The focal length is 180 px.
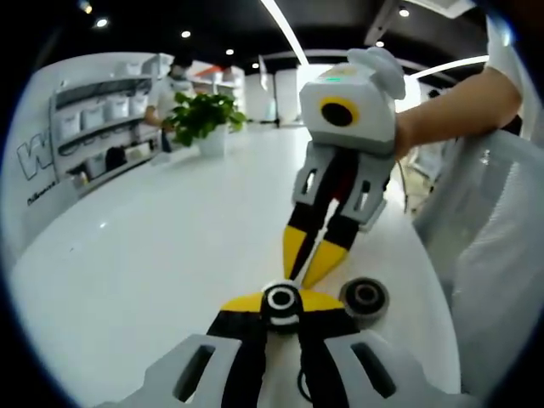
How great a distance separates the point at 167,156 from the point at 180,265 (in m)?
0.858

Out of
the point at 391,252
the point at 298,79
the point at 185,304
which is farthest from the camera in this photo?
the point at 298,79

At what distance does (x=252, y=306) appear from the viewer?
0.087 metres

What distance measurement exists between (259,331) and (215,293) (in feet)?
0.320

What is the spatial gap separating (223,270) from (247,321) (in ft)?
0.361

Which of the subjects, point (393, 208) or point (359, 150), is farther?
point (393, 208)

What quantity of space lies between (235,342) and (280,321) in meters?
0.058

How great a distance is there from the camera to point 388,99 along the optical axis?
93mm

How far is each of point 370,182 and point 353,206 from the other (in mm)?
24

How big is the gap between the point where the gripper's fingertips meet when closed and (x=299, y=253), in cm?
3.6

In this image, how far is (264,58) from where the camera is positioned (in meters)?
3.508

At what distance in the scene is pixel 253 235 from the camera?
0.221 metres

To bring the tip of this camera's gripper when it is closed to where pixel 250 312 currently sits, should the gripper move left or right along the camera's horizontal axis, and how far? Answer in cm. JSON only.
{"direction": "left", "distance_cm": 1.7}

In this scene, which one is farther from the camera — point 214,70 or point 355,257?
point 214,70

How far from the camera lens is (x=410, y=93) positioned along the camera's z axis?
3.085 metres

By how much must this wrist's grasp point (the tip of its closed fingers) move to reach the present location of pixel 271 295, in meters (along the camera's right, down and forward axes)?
(-0.008, 0.004, 0.004)

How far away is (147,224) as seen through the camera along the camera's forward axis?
0.256m

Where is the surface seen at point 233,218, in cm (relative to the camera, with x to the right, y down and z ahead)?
(-6.6, 1.4, 26.1)

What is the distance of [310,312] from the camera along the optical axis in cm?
8.1

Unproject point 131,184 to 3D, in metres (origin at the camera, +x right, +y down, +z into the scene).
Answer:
(-0.553, -0.094, 0.513)

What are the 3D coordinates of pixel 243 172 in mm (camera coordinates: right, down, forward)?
(-89, -93, 455)

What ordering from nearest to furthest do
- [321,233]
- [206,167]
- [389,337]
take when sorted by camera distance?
[389,337]
[321,233]
[206,167]

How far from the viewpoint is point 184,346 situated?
48 millimetres

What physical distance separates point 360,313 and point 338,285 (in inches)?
1.78

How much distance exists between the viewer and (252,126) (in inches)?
75.42

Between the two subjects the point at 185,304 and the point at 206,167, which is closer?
the point at 185,304

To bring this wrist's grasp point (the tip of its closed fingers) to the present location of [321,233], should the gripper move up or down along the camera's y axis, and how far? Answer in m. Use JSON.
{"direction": "up", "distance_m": 0.028}
